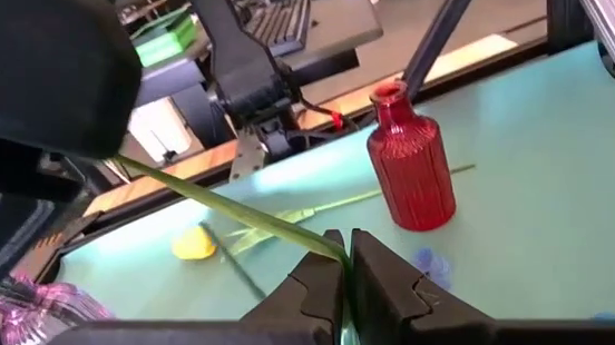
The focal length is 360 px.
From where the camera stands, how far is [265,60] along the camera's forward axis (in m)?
0.400

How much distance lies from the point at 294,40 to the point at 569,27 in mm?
432

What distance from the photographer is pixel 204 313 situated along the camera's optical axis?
336mm

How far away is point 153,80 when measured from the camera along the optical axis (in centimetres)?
67.4

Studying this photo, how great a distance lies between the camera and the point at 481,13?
9.153 ft

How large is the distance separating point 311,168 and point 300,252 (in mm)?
110

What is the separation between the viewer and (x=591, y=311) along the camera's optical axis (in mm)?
213

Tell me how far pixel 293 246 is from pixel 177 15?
56.5 cm

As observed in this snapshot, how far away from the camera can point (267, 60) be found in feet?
1.314

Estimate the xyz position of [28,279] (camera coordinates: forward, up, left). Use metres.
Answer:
(0.273, -0.082, 0.212)

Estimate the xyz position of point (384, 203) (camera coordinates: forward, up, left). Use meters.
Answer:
(0.362, -0.031, -0.078)

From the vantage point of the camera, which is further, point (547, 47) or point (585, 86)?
point (547, 47)

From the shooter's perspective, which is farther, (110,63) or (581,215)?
(581,215)

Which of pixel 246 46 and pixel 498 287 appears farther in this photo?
pixel 246 46

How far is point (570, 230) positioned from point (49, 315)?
0.395 m

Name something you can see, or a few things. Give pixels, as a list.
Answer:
- ribbed red glass bottle vase (410, 161)
- thin green stem (232, 210)

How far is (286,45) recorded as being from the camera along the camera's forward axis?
26.73 inches

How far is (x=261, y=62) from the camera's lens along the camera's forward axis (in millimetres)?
400
